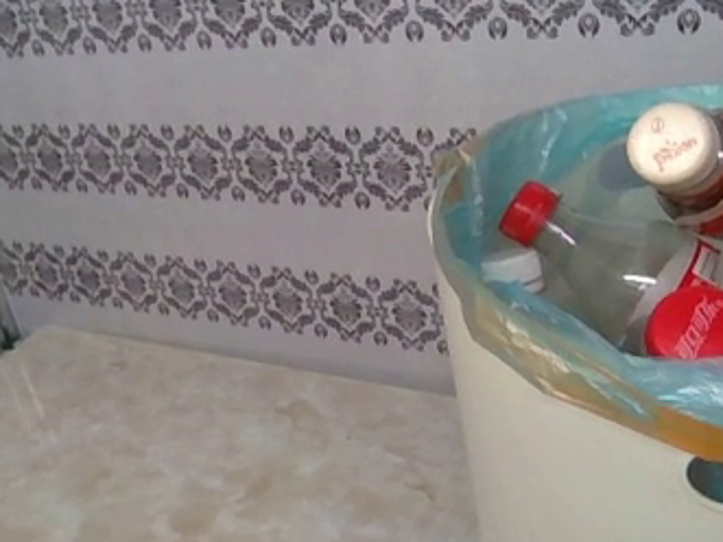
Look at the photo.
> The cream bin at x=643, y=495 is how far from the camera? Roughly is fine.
Looks like 29 cm.
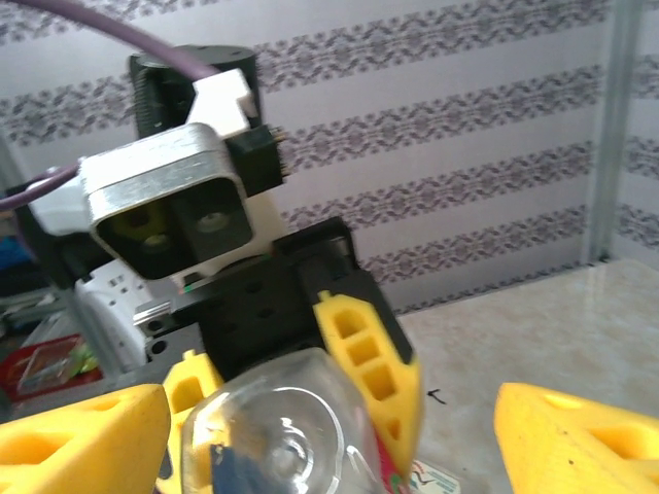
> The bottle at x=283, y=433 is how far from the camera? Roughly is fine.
Looks like 10 cm.
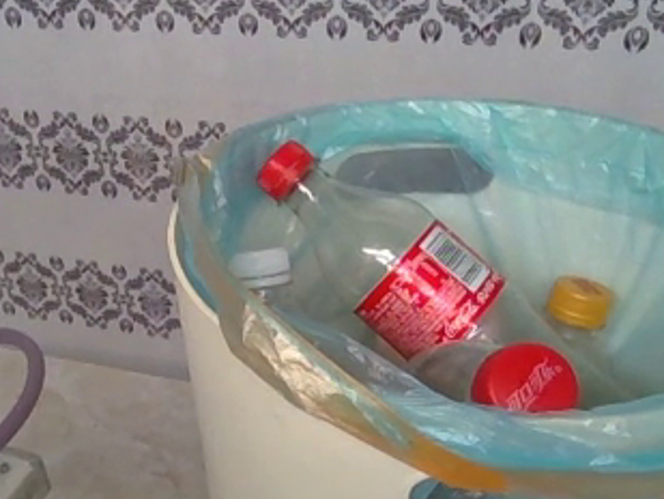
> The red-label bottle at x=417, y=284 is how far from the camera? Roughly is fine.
Looks like 41 cm.
